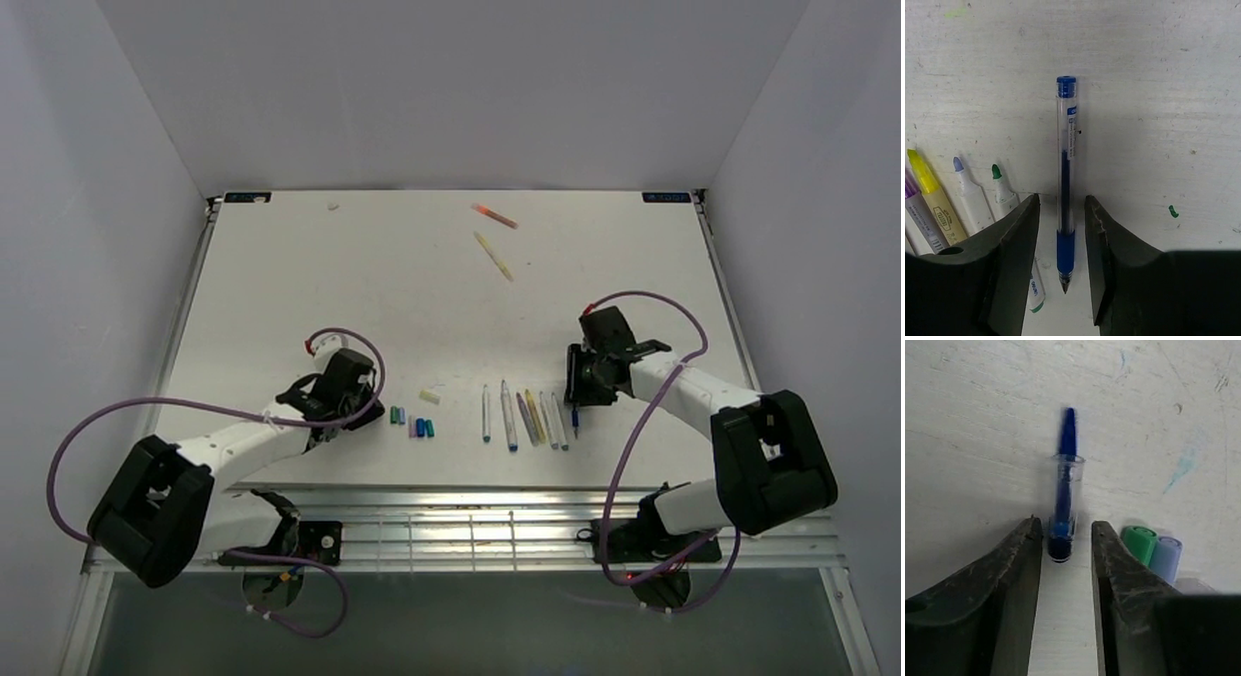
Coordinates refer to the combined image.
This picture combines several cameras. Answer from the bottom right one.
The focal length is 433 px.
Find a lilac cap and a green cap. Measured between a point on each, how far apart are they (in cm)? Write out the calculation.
Lilac cap: pixel (1165, 556), depth ≈ 16.5 cm
Green cap: pixel (1138, 541), depth ≈ 16.0 cm
Gap in the image plane ≈ 1.3 cm
Depth gap = 16.5 - 16.0 = 0.5 cm
Total distance = sqrt(gap in the image plane^2 + depth gap^2) = sqrt(1.3^2 + 0.5^2) = 1.4 cm
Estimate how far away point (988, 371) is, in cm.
13.0
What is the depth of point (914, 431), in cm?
12.8
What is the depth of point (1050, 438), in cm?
14.4
